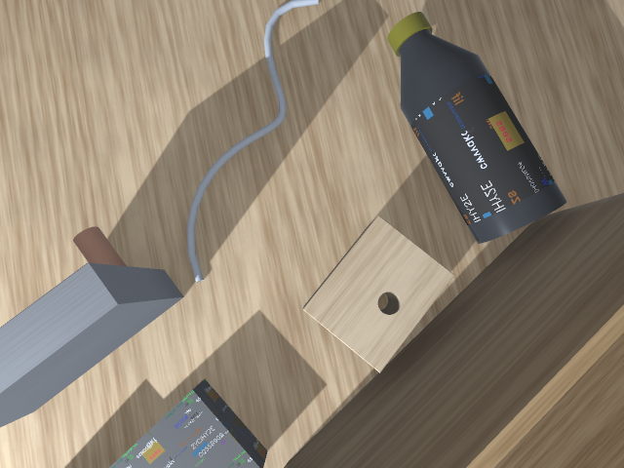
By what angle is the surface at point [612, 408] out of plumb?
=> 90 deg
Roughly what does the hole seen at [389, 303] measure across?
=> 1.5 cm
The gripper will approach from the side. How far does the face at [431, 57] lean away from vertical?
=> 57 deg
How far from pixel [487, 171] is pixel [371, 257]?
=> 9.2 cm
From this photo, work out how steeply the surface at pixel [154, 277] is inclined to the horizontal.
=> 90 deg
